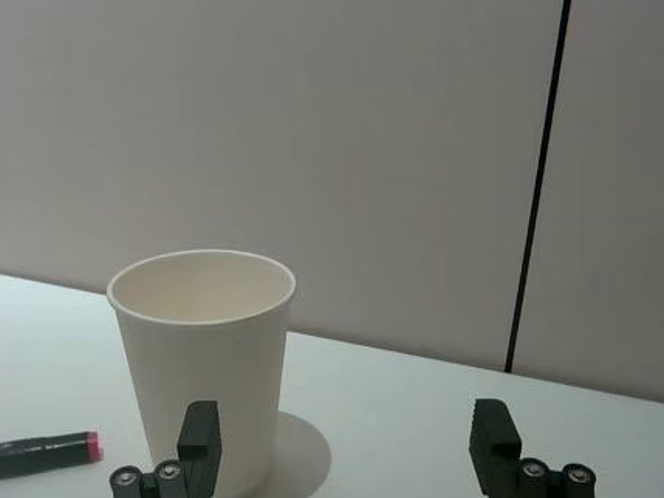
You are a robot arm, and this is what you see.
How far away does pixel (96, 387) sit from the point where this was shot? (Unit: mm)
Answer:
about 399 millimetres
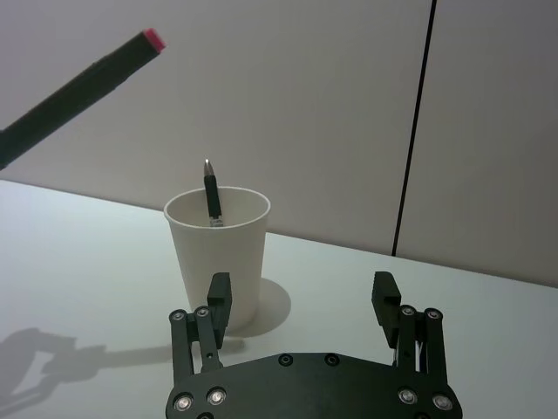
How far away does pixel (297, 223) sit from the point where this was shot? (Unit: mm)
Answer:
about 476 millimetres
